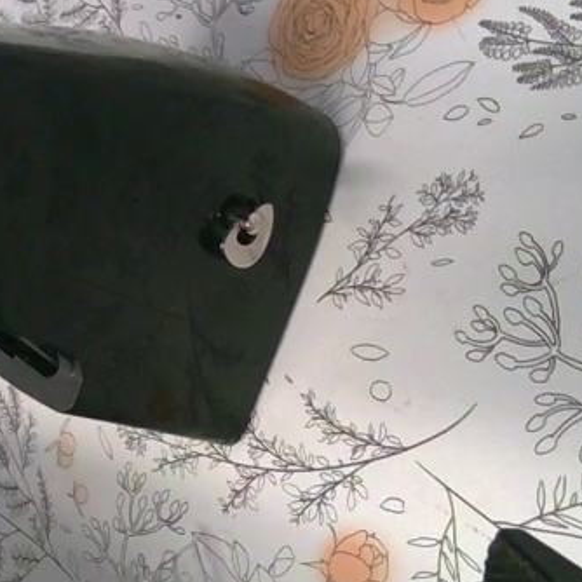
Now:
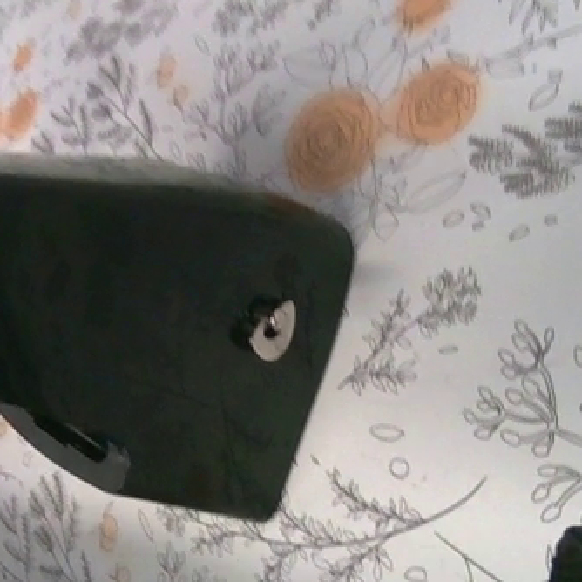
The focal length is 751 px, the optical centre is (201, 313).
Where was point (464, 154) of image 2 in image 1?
[473, 38]
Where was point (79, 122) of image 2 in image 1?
[40, 0]
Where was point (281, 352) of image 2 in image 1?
[255, 260]
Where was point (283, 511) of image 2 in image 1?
[252, 433]
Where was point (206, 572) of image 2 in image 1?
[168, 494]
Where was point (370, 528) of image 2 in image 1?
[345, 454]
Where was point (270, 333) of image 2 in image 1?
[245, 239]
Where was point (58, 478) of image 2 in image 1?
[13, 391]
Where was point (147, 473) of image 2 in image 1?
[105, 389]
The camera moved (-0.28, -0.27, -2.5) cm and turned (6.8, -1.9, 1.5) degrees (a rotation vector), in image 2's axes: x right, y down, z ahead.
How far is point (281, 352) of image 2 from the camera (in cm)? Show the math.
In image 1: (255, 260)
Lens distortion: small
With the camera's turn undone = (255, 260) rotated by (-6.8, 1.9, -1.5) degrees = (280, 347)
Parallax in y = 347 − 352 = -5 px, too small to triangulate
Depth by eye ≈ 23.5 cm
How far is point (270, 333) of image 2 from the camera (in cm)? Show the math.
In image 1: (245, 239)
Lens distortion: small
With the camera's turn undone = (245, 239) rotated by (-6.8, 1.9, -1.5) degrees = (269, 327)
Parallax in y = 327 − 333 = -6 px, too small to triangulate
Depth by eye ≈ 23.1 cm
